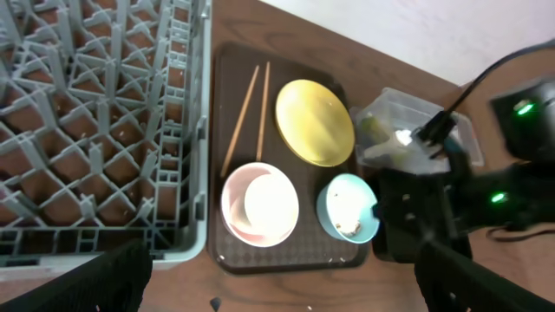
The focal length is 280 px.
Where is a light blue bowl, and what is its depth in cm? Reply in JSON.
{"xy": [348, 191], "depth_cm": 52.5}
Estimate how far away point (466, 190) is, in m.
0.282
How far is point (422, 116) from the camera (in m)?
0.693
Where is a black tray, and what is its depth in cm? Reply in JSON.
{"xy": [309, 251], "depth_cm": 46.2}
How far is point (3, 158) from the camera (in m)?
0.305
